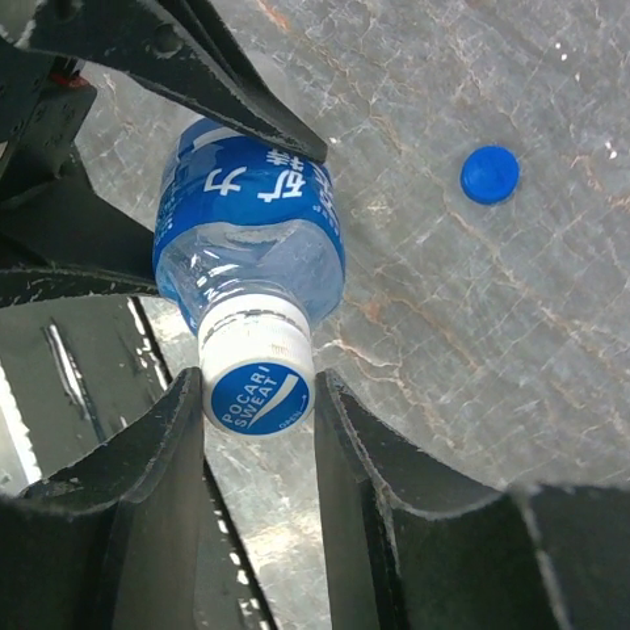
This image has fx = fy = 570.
Operator: If this photo were flipped left to right, would the white cap @ <252, 337> appear to the right or left of the solid blue cap @ <488, 176>?
Robot: Right
Operator: Reading the scene left to right like a line of text, which comes first, the solid blue cap @ <488, 176> or the blue label @ <260, 394>?
Robot: The blue label
Operator: First claim: the white cap @ <252, 337> is nearer the camera than the solid blue cap @ <488, 176>. Second claim: the solid blue cap @ <488, 176> is nearer the camera than the white cap @ <252, 337>. Which is true, the second claim or the first claim?
Robot: The first claim
Operator: If the photo is revealed on screen with an upward wipe, which of the white cap @ <252, 337> or the solid blue cap @ <488, 176> shows up first?
Robot: The white cap
